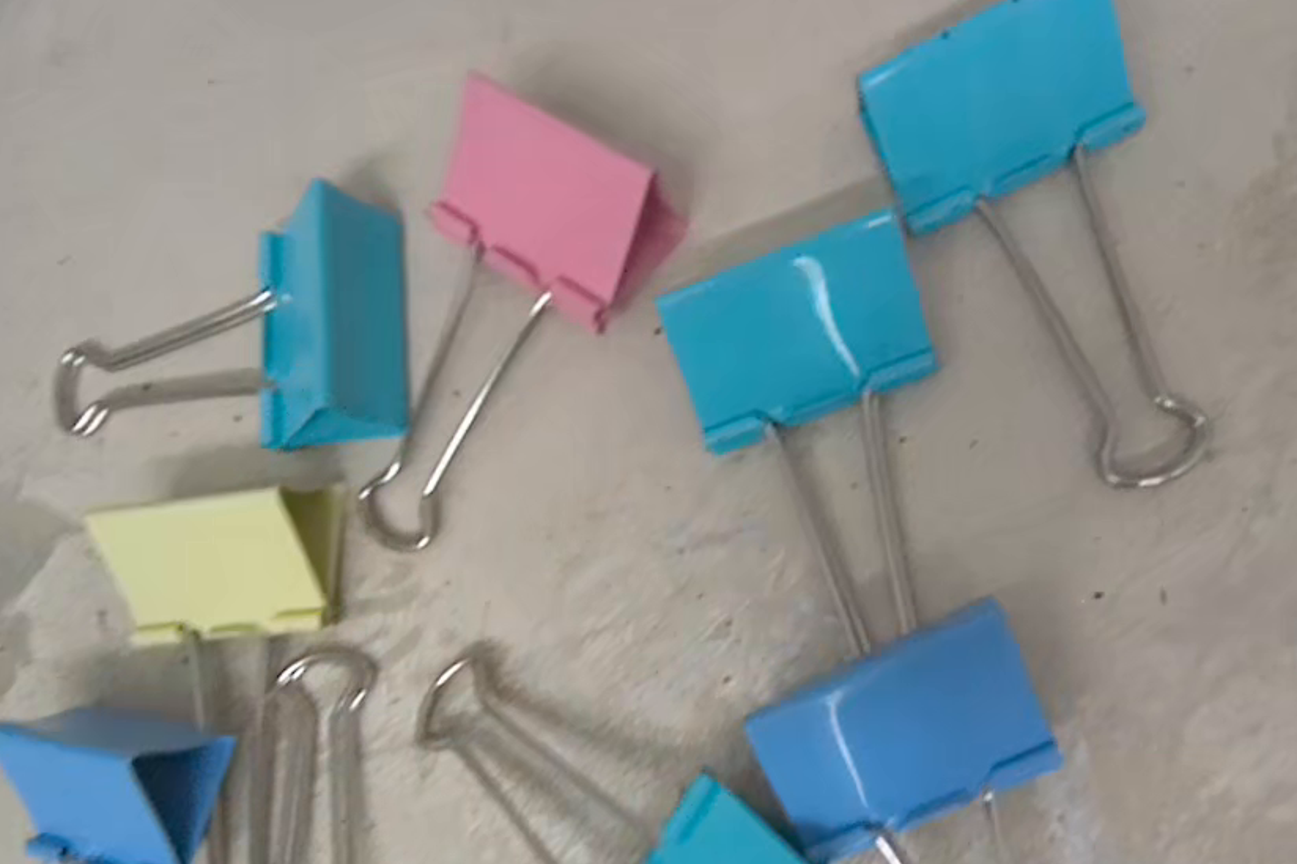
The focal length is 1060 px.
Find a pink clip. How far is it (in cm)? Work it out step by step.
Location: (553, 203)
Edges: (500, 270), (590, 136)
Apparent size = √((590 − 500)² + (270 − 136)²) = 161 px
Physical size ≈ 3.4 cm
Depth = focal length × physical size / apparent size = 1060 × 3.4 / 161 = 22.4 cm
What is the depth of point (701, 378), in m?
0.225
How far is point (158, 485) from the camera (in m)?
0.267
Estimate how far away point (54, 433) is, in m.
0.276
